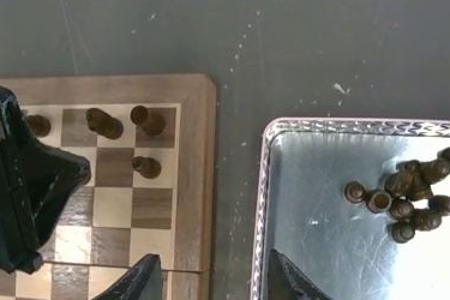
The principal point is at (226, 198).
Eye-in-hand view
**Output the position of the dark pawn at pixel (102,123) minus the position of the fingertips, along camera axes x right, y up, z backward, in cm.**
(-8.2, 7.2, -17.4)

